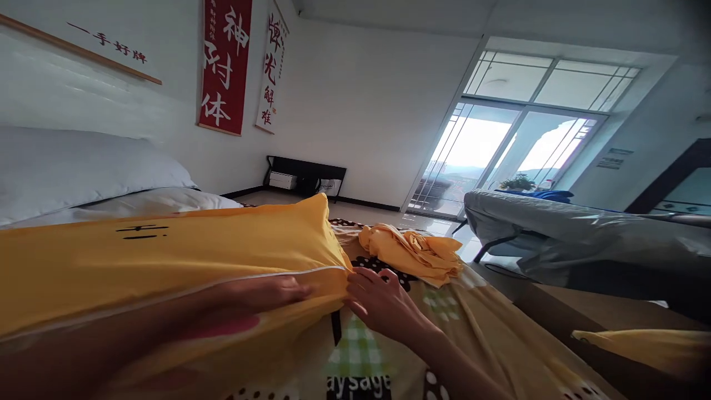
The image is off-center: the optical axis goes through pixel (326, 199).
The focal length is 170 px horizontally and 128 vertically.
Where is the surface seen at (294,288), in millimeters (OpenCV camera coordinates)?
(-46, 169, 248)

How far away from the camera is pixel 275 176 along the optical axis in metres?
2.627

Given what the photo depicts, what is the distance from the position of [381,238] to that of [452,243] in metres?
0.281

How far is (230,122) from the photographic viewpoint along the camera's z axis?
159.3cm

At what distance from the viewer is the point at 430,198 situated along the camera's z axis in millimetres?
3119

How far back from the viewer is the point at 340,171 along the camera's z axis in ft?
8.256

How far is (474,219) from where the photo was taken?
1570 mm

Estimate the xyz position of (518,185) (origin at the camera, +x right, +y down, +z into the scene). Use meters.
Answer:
(1.944, -0.193, 1.751)

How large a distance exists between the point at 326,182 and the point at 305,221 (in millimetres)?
2167

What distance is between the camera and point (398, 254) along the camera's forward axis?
0.628 metres

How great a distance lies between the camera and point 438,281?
0.573 m

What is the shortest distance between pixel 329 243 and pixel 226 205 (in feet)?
2.437

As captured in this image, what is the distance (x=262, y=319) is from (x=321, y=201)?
0.358 meters

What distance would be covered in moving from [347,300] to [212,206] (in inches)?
30.90

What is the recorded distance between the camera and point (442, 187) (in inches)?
116.14

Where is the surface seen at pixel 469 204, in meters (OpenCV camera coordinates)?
(1.263, 0.060, 1.531)

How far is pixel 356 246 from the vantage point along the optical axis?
0.757m
